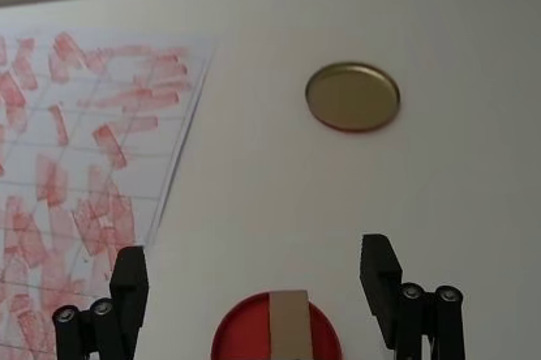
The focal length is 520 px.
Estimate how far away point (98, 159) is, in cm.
33.7
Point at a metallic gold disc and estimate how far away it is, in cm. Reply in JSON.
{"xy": [351, 97], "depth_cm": 35.3}
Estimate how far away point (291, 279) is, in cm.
27.4
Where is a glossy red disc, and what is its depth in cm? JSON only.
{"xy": [239, 329], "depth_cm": 25.5}
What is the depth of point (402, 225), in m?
0.290
